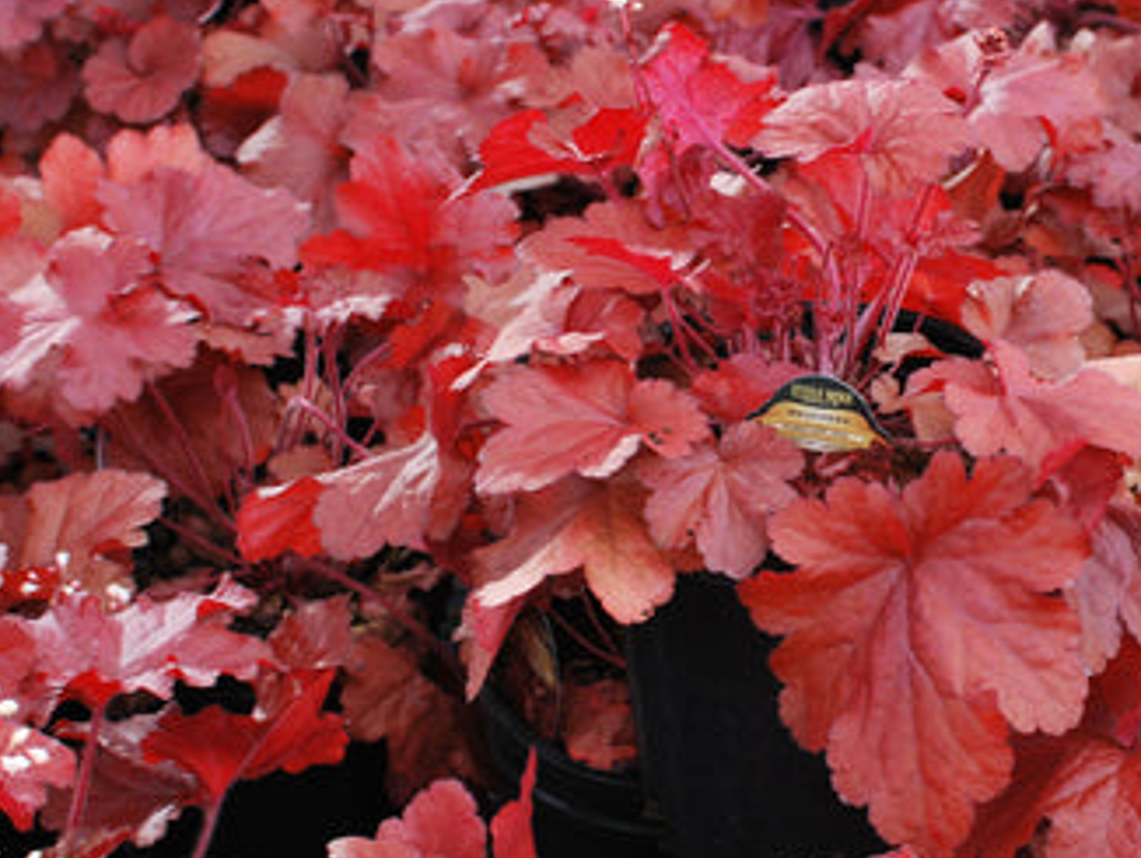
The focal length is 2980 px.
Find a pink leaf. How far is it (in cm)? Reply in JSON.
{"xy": [925, 639], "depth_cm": 72.5}
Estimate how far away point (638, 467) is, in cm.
76.8
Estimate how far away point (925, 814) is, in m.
0.72
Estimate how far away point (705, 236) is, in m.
0.80
